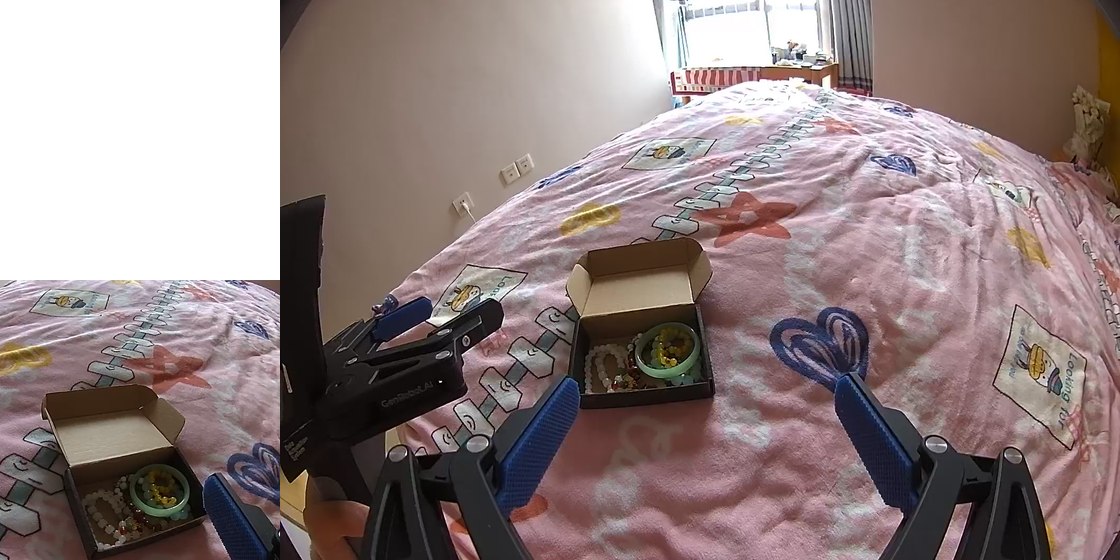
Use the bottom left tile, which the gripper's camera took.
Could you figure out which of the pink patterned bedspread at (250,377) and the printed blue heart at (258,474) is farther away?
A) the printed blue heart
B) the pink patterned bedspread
B)
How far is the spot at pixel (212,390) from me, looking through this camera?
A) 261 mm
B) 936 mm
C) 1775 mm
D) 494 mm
D)
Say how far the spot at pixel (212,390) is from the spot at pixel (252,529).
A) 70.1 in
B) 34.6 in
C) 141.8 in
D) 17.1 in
D)
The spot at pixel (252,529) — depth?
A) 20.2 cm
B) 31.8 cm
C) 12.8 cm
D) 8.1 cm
D)
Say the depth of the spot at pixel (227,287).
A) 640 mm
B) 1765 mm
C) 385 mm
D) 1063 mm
D)
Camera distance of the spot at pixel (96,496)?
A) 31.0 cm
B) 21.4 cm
A)
